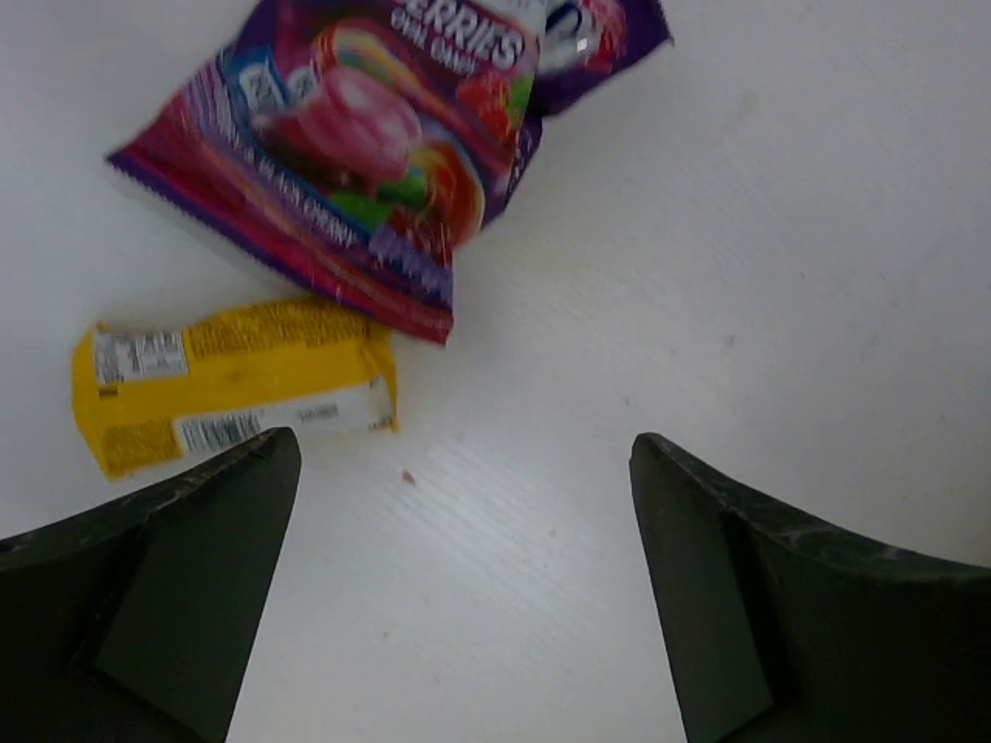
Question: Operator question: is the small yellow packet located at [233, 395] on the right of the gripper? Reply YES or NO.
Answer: NO

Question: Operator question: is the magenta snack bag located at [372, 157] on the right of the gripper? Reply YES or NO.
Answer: NO

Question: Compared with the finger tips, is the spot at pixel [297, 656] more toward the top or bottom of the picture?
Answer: bottom

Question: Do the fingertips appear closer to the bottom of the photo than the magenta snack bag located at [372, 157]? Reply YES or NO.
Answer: YES

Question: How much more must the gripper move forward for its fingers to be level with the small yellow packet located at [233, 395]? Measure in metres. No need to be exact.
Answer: 0.06 m

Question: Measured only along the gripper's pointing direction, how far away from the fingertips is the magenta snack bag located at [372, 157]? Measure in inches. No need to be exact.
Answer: 4 in

